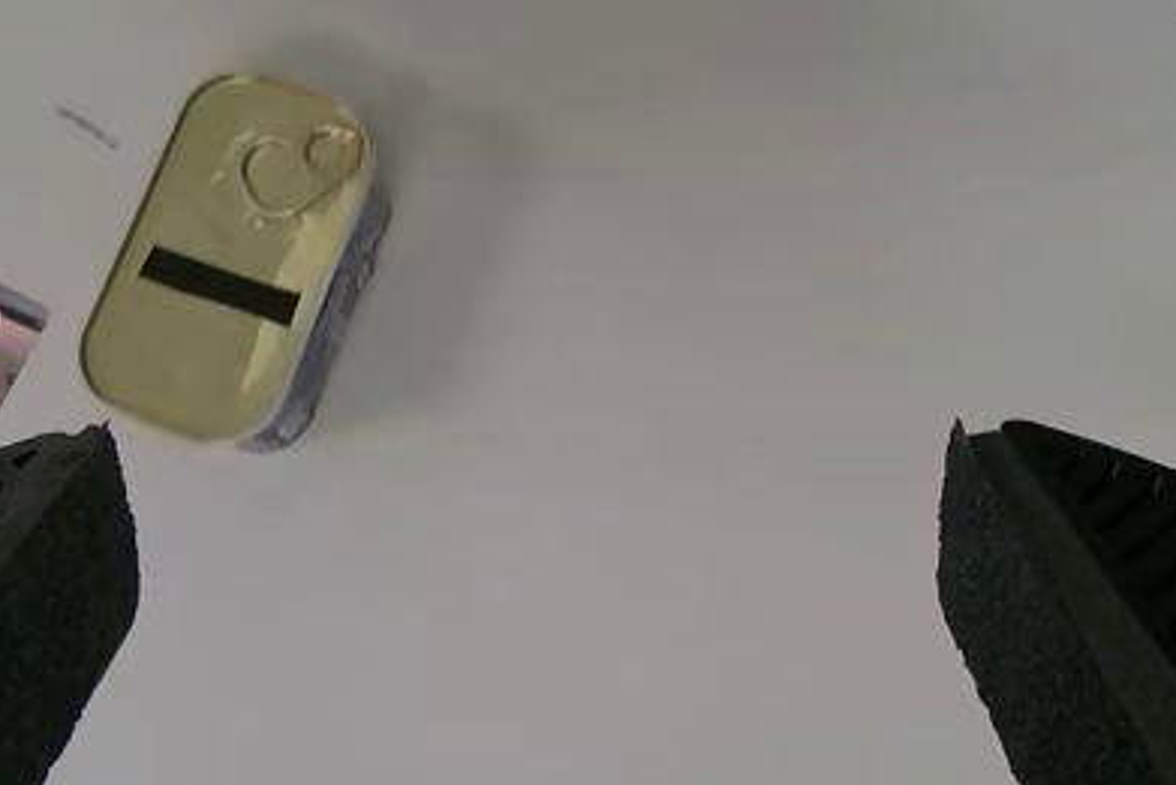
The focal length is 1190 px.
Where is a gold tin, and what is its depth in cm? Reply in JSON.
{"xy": [248, 251], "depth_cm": 31.8}
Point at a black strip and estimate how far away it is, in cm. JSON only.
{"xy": [169, 266], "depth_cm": 31.4}
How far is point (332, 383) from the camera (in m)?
0.36
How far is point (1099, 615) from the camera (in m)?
0.08
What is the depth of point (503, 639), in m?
0.35
